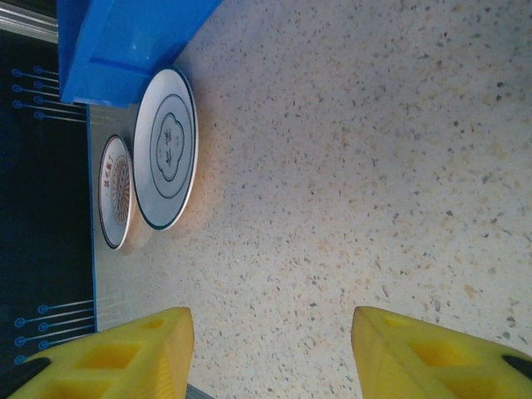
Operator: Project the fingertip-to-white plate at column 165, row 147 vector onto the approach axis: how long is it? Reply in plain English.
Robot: About 30.2 centimetres along the axis.
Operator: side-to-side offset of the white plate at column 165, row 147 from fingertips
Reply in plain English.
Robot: Best guess: 12.3 centimetres left.
